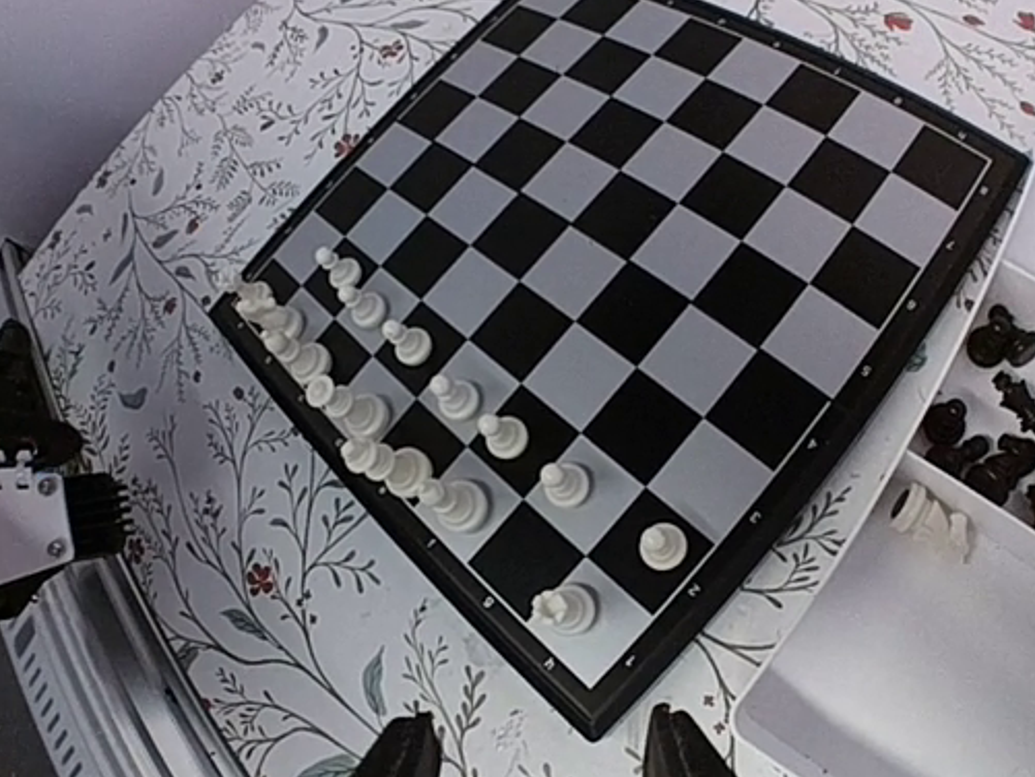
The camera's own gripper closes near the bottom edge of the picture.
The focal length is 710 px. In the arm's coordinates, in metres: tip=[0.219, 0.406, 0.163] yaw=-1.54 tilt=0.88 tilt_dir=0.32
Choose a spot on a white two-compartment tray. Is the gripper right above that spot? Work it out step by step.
White two-compartment tray: pixel (986, 703)
Going straight down, the gripper lands at: (680, 690)
Gap right in the image ≈ 0.107 m
Gap up in the image ≈ -0.018 m
Image right, in the arm's axes = (cos(yaw), sin(yaw)) = (cos(-1.54), sin(-1.54)) = (0.031, -1.000)
Image up, in the arm's axes = (-sin(yaw), cos(yaw)) = (1.000, 0.031)
Move = gap right · image right + gap up · image up = 0.107 · (0.031, -1.000) + (-0.018) · (1.000, 0.031) = (-0.015, -0.108) m
Target = tip + move = (0.219, 0.406) + (-0.015, -0.108) = (0.204, 0.298) m
Distance to move = √((-0.015)² + (-0.108)²) = 0.109 m
Lined up (within 0.02 m)? 0.109 ≥ 0.02, so no
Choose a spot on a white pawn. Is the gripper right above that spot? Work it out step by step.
White pawn: pixel (457, 397)
Going straight down, the gripper lands at: (680, 690)
Gap right in the image ≈ -0.072 m
Gap up in the image ≈ 0.110 m
Image right, in the arm's axes = (cos(yaw), sin(yaw)) = (cos(-1.54), sin(-1.54)) = (0.031, -1.000)
Image up, in the arm's axes = (-sin(yaw), cos(yaw)) = (1.000, 0.031)
Move = gap right · image right + gap up · image up = -0.072 · (0.031, -1.000) + 0.110 · (1.000, 0.031) = (0.108, 0.075) m
Target = tip + move = (0.219, 0.406) + (0.108, 0.075) = (0.327, 0.481) m
Distance to move = √(0.108² + 0.075²) = 0.131 m
Lined up (within 0.02 m)? 0.131 ≥ 0.02, so no
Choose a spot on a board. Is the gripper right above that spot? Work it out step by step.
Board: pixel (678, 232)
Going straight down, the gripper lands at: (680, 690)
Gap right in the image ≈ 0.017 m
Gap up in the image ≈ 0.170 m
Image right, in the arm's axes = (cos(yaw), sin(yaw)) = (cos(-1.54), sin(-1.54)) = (0.031, -1.000)
Image up, in the arm's axes = (-sin(yaw), cos(yaw)) = (1.000, 0.031)
Move = gap right · image right + gap up · image up = 0.017 · (0.031, -1.000) + 0.170 · (1.000, 0.031) = (0.171, -0.012) m
Target = tip + move = (0.219, 0.406) + (0.171, -0.012) = (0.390, 0.394) m
Distance to move = √(0.171² + (-0.012)²) = 0.171 m
Lined up (within 0.02 m)? 0.171 ≥ 0.02, so no
